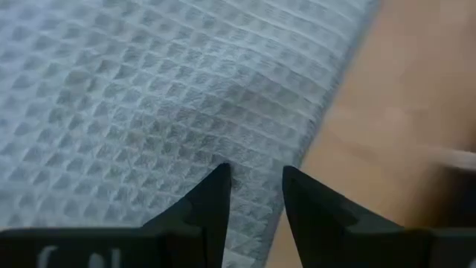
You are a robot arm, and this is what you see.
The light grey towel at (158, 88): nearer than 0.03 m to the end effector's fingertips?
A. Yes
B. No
B. No
